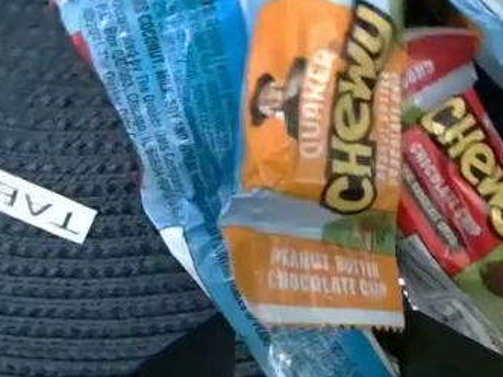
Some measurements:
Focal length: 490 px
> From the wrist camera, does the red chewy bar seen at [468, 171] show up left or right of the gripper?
Right
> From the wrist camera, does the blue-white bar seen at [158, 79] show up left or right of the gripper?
Left
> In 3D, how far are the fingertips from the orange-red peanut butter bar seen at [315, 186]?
~4.2 cm
